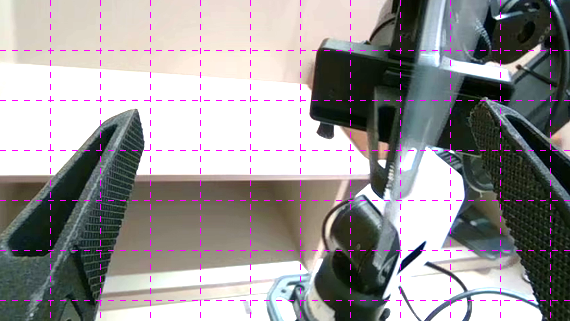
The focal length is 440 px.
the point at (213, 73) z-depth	125.2 cm.
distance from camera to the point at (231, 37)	120.5 cm.
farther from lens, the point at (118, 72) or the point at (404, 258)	The point at (118, 72).
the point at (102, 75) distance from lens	113.0 cm.
